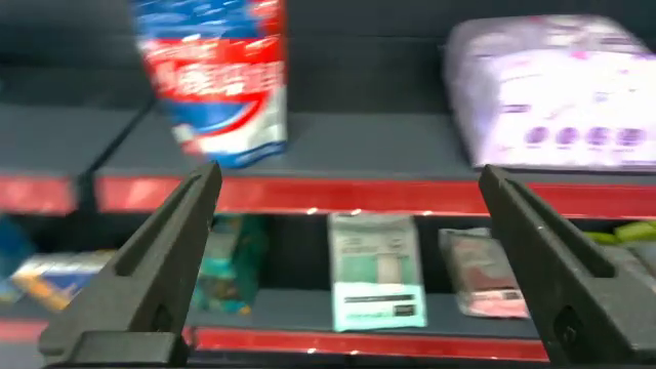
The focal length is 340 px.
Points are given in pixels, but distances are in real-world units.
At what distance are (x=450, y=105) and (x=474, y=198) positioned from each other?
17.1cm

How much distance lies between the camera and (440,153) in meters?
0.392

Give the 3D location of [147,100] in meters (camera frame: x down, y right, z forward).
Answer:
(-0.134, -0.260, 0.485)

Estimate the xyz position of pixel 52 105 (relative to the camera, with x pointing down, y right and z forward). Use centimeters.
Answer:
(-12.5, -38.7, 47.2)

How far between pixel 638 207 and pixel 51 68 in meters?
0.856

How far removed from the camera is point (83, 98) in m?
0.485

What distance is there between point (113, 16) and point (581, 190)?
692 millimetres

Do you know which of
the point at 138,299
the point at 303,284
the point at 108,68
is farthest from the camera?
the point at 303,284

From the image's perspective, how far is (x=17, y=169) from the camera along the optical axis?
14.23 inches

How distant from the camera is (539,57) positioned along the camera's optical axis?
0.322 meters

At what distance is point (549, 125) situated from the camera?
0.332 meters

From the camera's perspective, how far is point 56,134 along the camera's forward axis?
41.6cm

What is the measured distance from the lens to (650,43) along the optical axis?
54.3 cm

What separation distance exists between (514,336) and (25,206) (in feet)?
2.562

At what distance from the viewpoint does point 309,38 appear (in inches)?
20.97

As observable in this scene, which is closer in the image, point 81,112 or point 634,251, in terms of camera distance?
point 81,112

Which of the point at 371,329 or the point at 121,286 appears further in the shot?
the point at 371,329

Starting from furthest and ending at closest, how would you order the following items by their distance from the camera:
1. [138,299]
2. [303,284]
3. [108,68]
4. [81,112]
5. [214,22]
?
[303,284] → [108,68] → [81,112] → [214,22] → [138,299]

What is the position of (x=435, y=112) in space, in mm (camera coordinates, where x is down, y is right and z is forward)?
(-111, 152, 459)

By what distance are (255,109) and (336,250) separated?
0.366 m

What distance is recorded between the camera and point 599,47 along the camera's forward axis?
0.376 m

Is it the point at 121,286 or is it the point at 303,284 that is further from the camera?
the point at 303,284

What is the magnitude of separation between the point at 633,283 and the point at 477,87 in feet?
1.110
